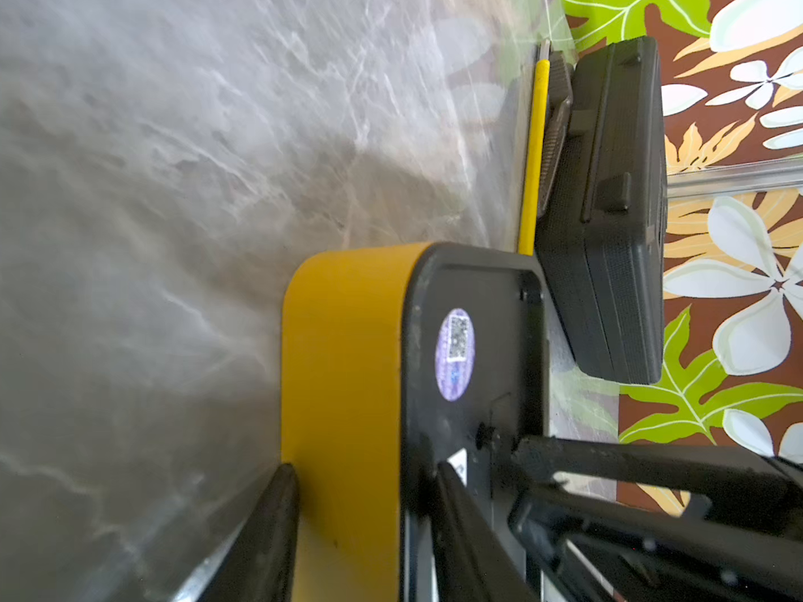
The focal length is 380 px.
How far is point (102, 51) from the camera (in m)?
0.073
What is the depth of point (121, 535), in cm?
7.5
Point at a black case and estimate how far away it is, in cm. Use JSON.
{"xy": [599, 235], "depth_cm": 24.1}
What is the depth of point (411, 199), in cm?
15.3
